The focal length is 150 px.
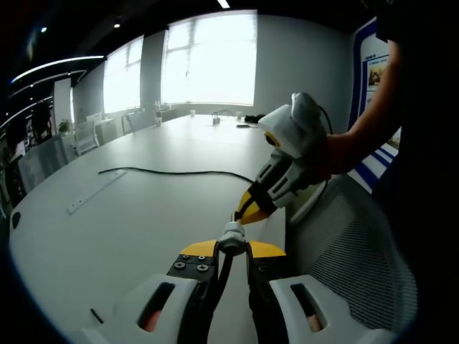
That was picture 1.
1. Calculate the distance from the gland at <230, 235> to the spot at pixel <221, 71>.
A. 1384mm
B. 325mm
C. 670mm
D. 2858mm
D
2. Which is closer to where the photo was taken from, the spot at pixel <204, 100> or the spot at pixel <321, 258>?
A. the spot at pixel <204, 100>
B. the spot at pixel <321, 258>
B
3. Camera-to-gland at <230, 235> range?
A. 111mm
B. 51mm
A
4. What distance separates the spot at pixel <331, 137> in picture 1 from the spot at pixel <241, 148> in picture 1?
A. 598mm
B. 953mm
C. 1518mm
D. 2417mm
A
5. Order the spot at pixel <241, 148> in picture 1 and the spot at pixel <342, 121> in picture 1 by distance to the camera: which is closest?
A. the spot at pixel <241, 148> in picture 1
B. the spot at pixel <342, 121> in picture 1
A
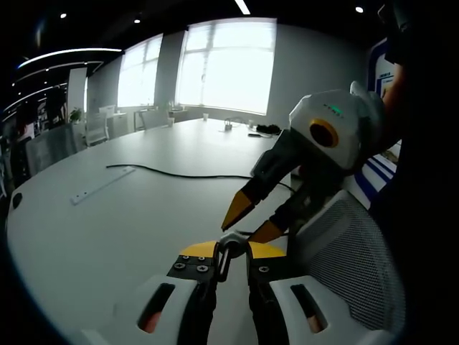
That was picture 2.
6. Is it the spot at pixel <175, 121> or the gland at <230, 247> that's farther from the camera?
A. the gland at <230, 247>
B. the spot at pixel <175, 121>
B
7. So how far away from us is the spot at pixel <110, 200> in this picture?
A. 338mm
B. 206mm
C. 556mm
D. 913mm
A
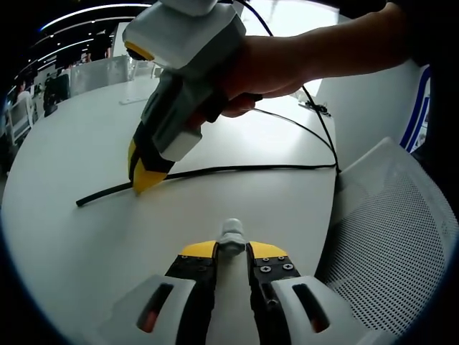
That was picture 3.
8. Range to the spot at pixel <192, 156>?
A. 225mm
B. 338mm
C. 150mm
A
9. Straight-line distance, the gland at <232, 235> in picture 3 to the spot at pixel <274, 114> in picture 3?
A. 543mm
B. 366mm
A
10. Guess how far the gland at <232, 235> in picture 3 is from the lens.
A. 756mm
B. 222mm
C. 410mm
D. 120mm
D
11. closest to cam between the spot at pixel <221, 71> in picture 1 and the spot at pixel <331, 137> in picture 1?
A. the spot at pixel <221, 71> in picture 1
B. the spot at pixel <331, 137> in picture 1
B
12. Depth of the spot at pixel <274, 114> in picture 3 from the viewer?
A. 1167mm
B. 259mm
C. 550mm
C
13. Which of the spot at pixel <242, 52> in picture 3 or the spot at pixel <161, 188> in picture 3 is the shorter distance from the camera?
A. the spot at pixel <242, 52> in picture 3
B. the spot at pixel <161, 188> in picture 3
A
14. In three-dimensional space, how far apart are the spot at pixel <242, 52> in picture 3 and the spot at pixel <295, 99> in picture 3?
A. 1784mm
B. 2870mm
A
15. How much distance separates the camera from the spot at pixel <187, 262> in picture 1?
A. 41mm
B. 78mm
B
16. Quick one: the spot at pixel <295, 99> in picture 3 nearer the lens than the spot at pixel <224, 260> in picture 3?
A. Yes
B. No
B
